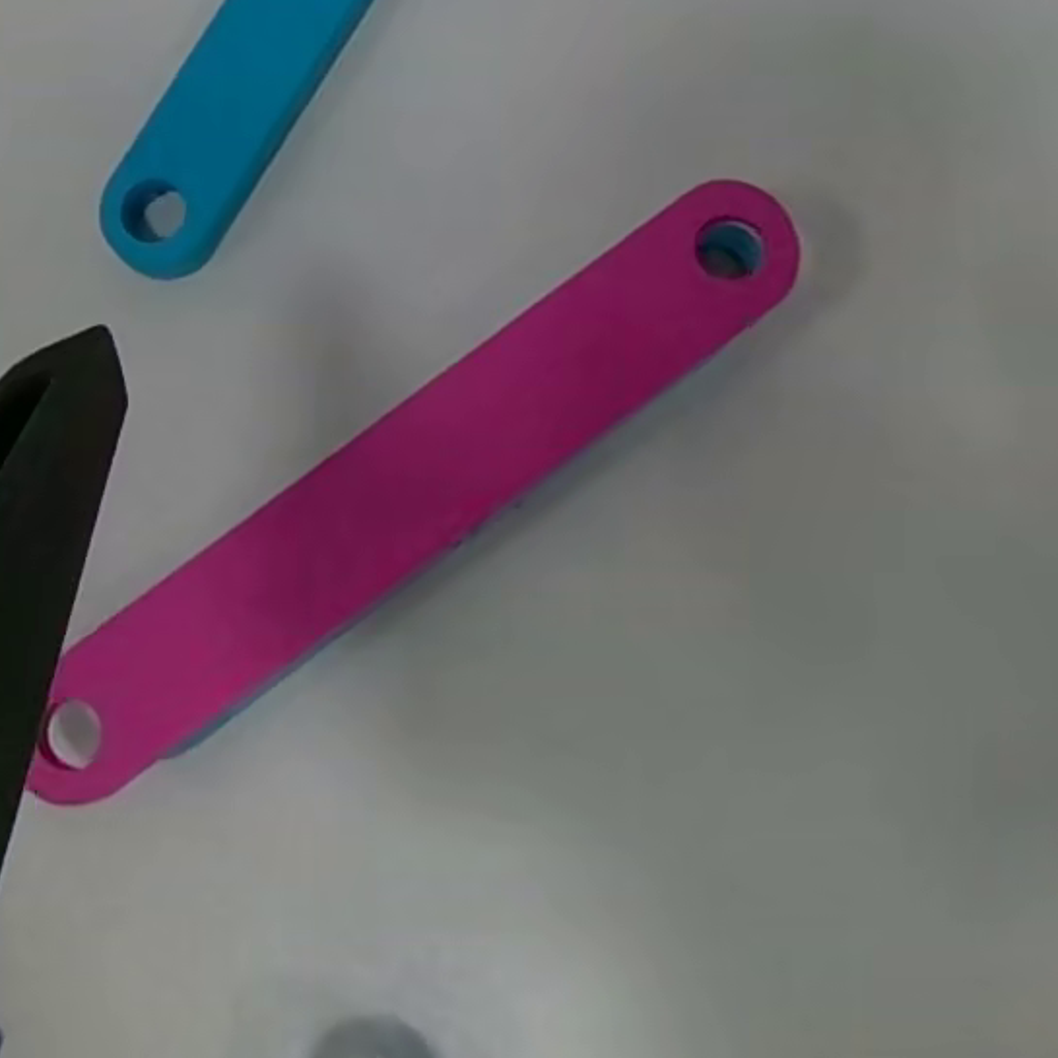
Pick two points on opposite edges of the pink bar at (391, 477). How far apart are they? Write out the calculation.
True span ~ 2.0 cm
Edge pixels: (360, 435), (445, 551)
Span in the image = sqrt((445 - 360)**2 + (551 - 435)**2) = 144 px
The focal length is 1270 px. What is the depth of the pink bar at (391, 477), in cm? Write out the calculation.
Distance from the camera = focal length * true span / span in the image = 1270 * 2.0 / 144 = 17.6 cm
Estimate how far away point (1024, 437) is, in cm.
17.7
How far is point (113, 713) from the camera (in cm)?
17.1
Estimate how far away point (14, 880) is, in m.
0.184
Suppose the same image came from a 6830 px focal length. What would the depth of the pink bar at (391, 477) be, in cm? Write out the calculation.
Distance from the camera = focal length * true span / span in the image = 6830 * 2.0 / 144 = 94.9 cm
